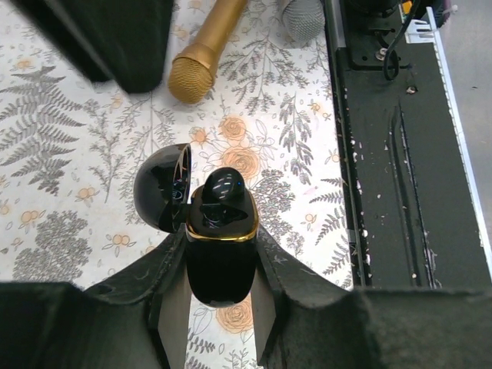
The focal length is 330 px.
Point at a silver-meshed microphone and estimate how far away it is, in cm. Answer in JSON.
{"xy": [302, 30], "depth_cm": 37.4}
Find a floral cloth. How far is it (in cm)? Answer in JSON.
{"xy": [26, 145], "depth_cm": 35.1}
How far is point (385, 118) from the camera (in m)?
0.370
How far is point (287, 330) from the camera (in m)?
0.062
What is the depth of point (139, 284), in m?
0.078
